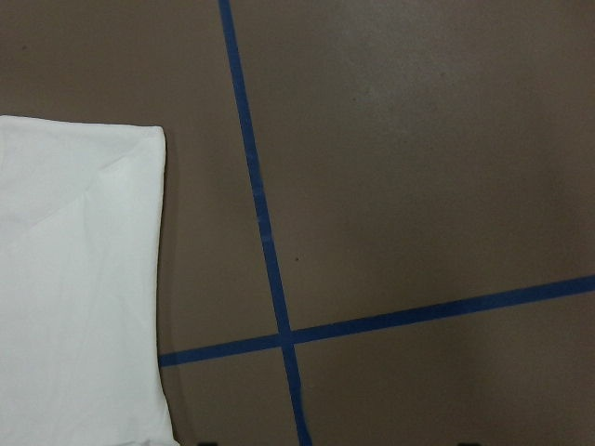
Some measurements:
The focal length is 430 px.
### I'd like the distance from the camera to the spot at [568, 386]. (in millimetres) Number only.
275

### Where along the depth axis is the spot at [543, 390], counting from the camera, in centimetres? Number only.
27.9

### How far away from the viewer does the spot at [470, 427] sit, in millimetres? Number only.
288

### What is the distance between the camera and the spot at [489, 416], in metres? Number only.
0.285

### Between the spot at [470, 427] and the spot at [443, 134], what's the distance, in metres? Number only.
0.203

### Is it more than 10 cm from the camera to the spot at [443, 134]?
yes

